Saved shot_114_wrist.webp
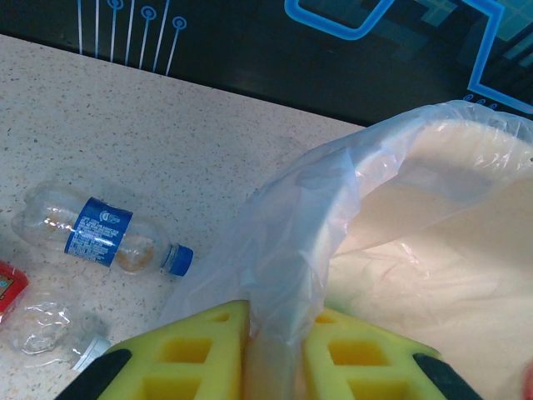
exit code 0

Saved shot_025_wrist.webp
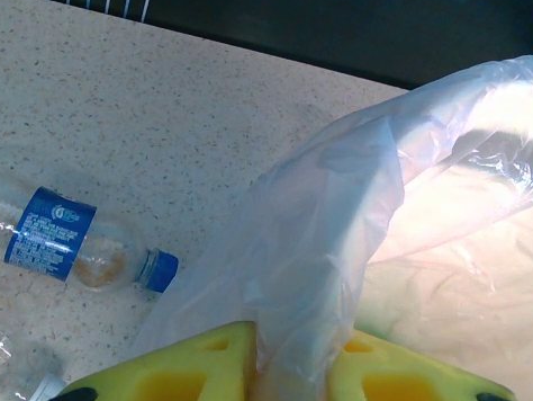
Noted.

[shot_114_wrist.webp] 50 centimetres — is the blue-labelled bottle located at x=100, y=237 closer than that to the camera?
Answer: yes
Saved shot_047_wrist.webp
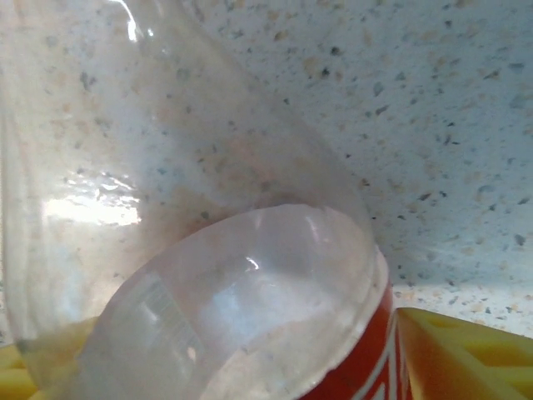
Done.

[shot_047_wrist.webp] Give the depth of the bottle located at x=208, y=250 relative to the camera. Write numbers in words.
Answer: nine centimetres
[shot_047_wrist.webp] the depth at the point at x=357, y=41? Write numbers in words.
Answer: eight centimetres
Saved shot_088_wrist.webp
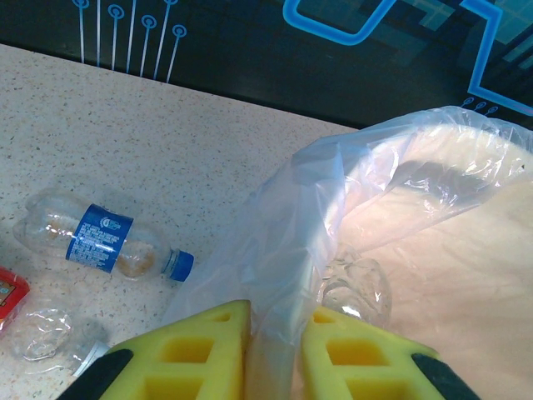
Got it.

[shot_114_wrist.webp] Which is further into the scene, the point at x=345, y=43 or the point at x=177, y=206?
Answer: the point at x=345, y=43
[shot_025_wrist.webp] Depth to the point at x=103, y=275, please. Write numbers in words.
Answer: thirty-three centimetres
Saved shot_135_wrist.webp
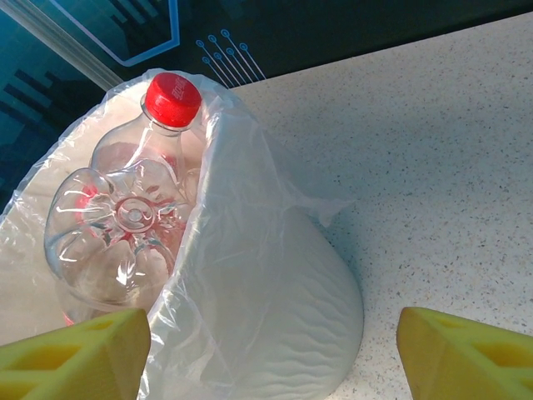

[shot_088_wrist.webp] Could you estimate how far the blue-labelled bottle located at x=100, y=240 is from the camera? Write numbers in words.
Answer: twenty-nine centimetres
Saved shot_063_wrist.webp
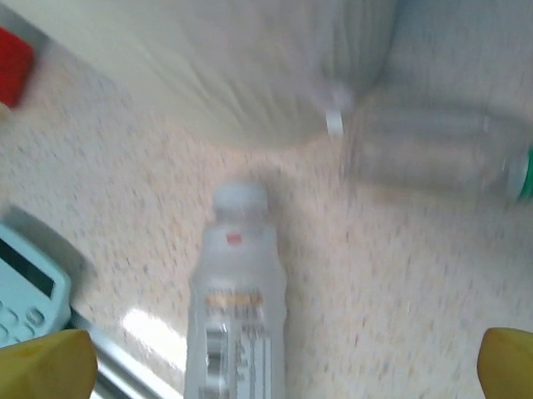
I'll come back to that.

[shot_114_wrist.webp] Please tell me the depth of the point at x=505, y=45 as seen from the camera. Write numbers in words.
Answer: forty-nine centimetres
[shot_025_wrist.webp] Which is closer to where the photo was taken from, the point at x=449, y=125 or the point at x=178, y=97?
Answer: the point at x=449, y=125
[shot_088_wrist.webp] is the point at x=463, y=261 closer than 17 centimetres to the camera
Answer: no
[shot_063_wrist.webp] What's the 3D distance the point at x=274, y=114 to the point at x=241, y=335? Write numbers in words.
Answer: thirteen centimetres
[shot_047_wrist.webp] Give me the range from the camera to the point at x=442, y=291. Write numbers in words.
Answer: eleven centimetres
